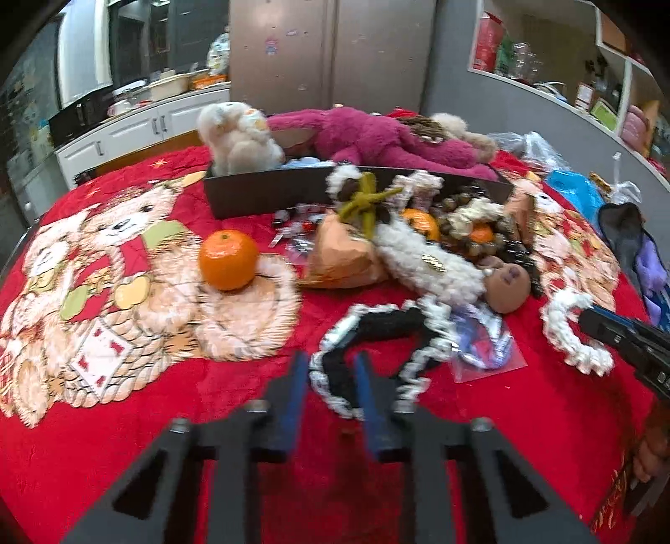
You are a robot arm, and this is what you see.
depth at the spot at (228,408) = 4.2 inches
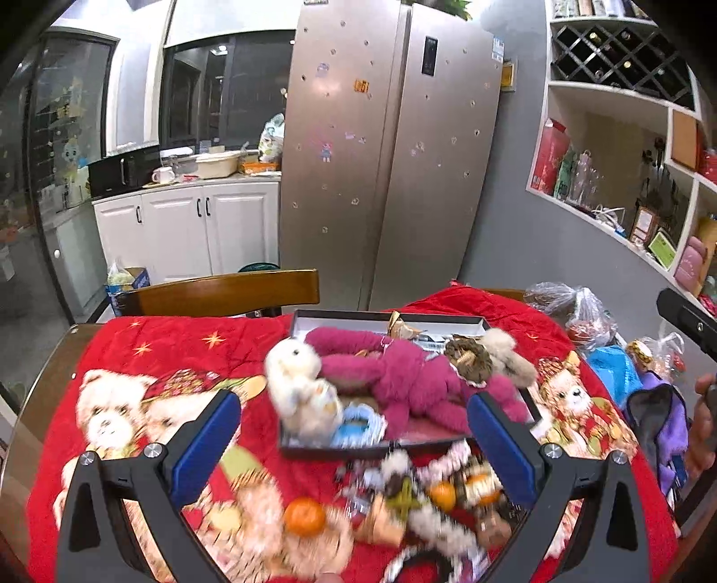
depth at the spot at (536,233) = 34.8 inches
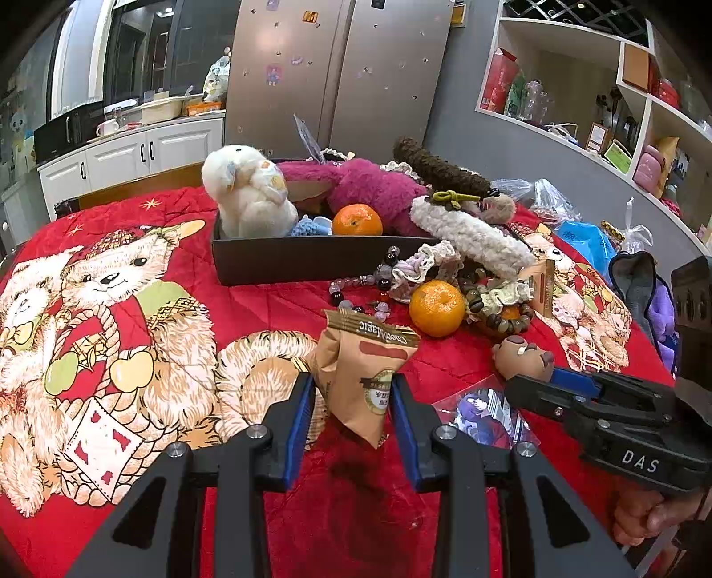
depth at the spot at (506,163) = 31.4 inches
